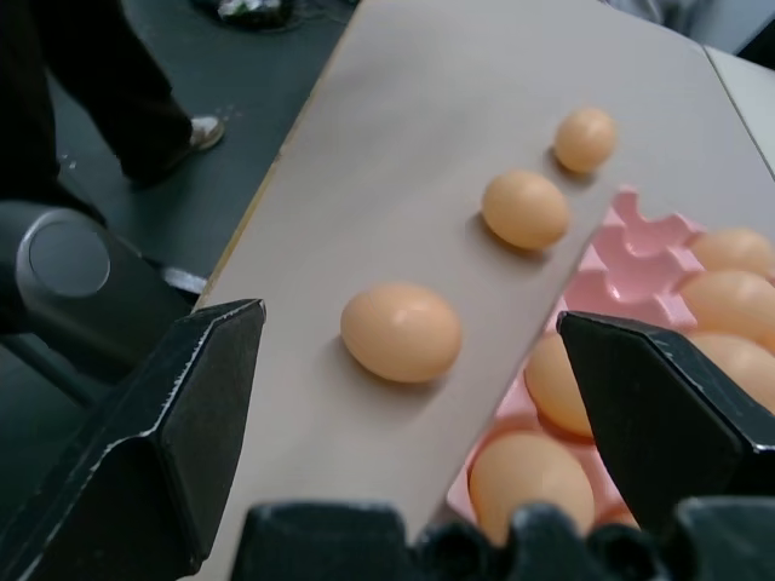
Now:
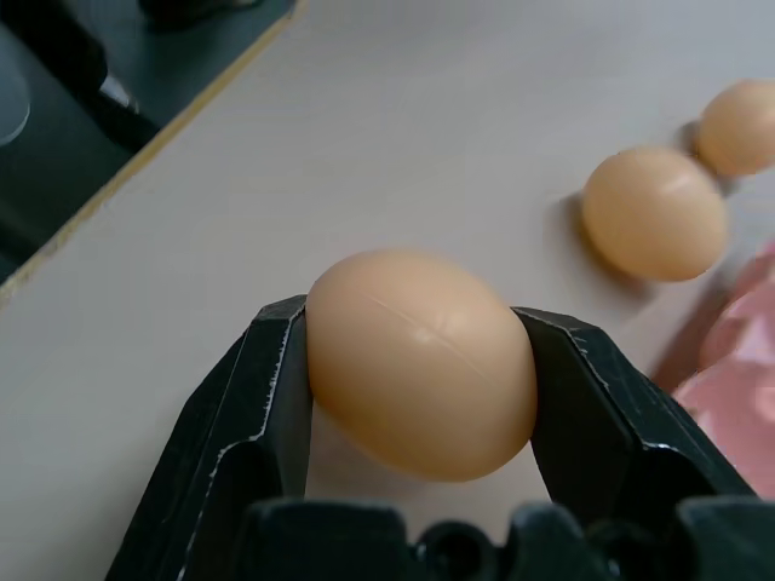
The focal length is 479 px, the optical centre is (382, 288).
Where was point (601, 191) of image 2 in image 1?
[486, 204]
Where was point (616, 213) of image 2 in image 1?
[498, 214]
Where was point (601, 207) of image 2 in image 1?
[488, 213]
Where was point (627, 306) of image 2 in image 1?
[527, 268]
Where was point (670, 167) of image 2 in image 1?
[523, 181]
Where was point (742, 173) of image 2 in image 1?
[590, 169]
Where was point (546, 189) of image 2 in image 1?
[460, 211]
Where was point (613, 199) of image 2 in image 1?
[494, 207]
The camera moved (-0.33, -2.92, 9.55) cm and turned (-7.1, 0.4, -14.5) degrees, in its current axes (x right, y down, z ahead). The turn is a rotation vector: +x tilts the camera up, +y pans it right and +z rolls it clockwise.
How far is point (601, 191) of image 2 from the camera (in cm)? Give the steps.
Match in image 1: (486, 204)
Lens distortion: small
Corrected for the turn = (486, 204) rotated by (7.1, -0.4, 14.5) degrees = (511, 171)
Parallax in x = 511 - 601 = -90 px
Pixels from centre = 511 - 382 = 129 px
Depth = (focal length * move right - pixels from centre * move ahead) / parallax = (479 * (-0.33) - 129 * 9.55) / (-90) = (-158.07 - 1231.95) / (-90) = -1390.02 / (-90) = 15.4 cm
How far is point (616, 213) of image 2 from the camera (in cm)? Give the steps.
Match in image 1: (498, 214)
Lens distortion: small
Corrected for the turn = (498, 214) rotated by (7.1, -0.4, 14.5) degrees = (520, 185)
Parallax in x = 520 - 616 = -96 px
Pixels from centre = 520 - 382 = 138 px
Depth = (focal length * move right - pixels from centre * move ahead) / parallax = (479 * (-0.33) - 138 * 9.55) / (-96) = (-158.07 - 1317.9) / (-96) = -1475.97 / (-96) = 15.4 cm
